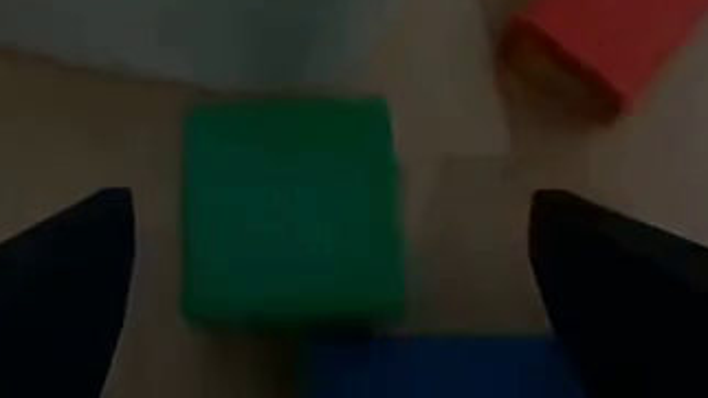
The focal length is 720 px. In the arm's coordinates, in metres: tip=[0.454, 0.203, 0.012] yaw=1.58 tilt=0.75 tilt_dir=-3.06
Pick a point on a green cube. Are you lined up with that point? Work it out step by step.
Green cube: at (291, 212)
Where the gripper would land, going straight down: (339, 215)
Error right in the picture ~ -0.007 m
Error up in the picture ~ -0.002 m
Picture right, in the arm's axes = (cos(yaw), sin(yaw)) = (cos(1.58), sin(1.58)) = (-0.009, 1.000)
Picture up, in the arm's axes = (-sin(yaw), cos(yaw)) = (-1.000, -0.009)
Move = error right * picture right + error up * picture up = -0.007 * (-0.009, 1.000) + (-0.002) * (-1.000, -0.009) = (0.002, -0.007) m
Target = tip + move = (0.454, 0.203) + (0.002, -0.007) = (0.456, 0.196) m
Length of the move = sqrt(0.002**2 + (-0.007)**2) = 0.007 m
Lined up (within 0.02 m)? 0.007 < 0.02, so yes
